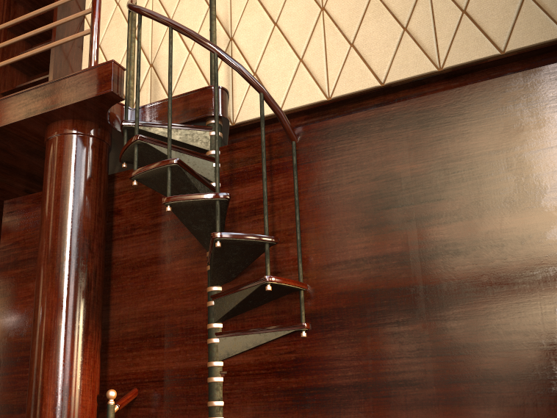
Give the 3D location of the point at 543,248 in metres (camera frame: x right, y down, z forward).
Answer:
(0.95, 0.14, 2.40)

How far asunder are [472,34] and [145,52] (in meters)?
2.12

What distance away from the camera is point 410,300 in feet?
8.35

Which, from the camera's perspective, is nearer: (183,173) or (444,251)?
(444,251)

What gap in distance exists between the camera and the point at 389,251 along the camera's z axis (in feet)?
8.66

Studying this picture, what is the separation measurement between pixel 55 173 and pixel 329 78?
158 cm

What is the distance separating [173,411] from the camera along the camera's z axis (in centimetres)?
285

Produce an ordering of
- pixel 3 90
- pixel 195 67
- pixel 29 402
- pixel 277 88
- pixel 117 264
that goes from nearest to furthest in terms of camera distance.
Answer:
1. pixel 29 402
2. pixel 117 264
3. pixel 277 88
4. pixel 195 67
5. pixel 3 90

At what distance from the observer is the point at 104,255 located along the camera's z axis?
3071 mm

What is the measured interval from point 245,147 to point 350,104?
856mm

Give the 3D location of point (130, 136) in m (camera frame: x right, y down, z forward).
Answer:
(-0.73, -0.36, 3.17)

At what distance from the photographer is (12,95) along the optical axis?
10.4ft

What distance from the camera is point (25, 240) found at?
139 inches

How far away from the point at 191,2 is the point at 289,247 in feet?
7.18

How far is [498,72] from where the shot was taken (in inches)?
132

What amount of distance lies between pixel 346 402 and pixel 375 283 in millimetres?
481

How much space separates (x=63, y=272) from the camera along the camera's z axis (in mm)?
2868

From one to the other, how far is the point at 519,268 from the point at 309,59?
6.08ft

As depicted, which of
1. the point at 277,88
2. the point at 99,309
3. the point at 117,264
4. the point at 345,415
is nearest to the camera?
the point at 345,415

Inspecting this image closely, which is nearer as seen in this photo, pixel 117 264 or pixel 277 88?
pixel 117 264

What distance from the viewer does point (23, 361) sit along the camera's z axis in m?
3.30

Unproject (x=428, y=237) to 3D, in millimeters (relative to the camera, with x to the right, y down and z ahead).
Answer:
(588, 113, 2588)

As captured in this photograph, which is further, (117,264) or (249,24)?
(249,24)
